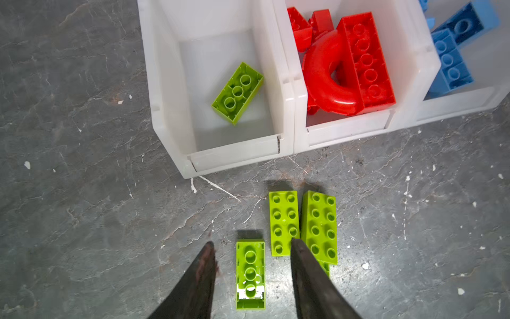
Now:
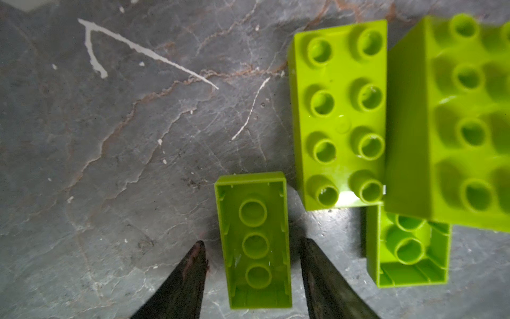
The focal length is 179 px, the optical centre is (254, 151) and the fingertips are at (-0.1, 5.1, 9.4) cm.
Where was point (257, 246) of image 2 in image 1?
[251, 274]
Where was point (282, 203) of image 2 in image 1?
[263, 253]
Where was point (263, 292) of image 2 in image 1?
[252, 300]
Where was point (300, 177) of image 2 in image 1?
[270, 241]
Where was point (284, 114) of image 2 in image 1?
[265, 214]
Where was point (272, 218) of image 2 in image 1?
[258, 260]
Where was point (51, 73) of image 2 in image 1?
[173, 188]
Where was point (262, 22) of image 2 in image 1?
[259, 179]
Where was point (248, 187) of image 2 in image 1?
[250, 245]
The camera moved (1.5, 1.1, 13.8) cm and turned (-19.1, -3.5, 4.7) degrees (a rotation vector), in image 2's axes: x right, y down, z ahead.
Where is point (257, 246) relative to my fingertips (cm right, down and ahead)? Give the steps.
Match in image 1: (251, 274)
Lens distortion: small, but non-square pixels can throw off triangulation
Depth by eye ≈ 8.5 cm
Right of the camera ≈ 0.1 cm
Down from the camera ≈ 4.3 cm
Offset = (right, down, depth) - fingertips = (0.1, 4.3, 8.5) - (-0.1, 5.1, 9.4) = (0.2, -0.8, -0.9) cm
If I closed now, would that point be between the fingertips? maybe
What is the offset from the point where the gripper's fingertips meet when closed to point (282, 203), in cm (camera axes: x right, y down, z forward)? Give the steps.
Match in image 1: (263, 253)
Lens distortion: small, but non-square pixels can throw off triangulation
Depth by eye ≈ 7.9 cm
Right of the camera = (x - centre x) · depth / focal length = (282 - 254) · 7.9 / 179 = 1.2 cm
Down from the camera = (y - centre y) · depth / focal length = (203 - 151) · 7.9 / 179 = 2.3 cm
Offset = (right, down, depth) - fingertips = (1.2, 2.3, 7.9) - (-0.1, 5.1, 9.4) = (1.3, -2.8, -1.5) cm
If I closed now, would that point be between the fingertips? no
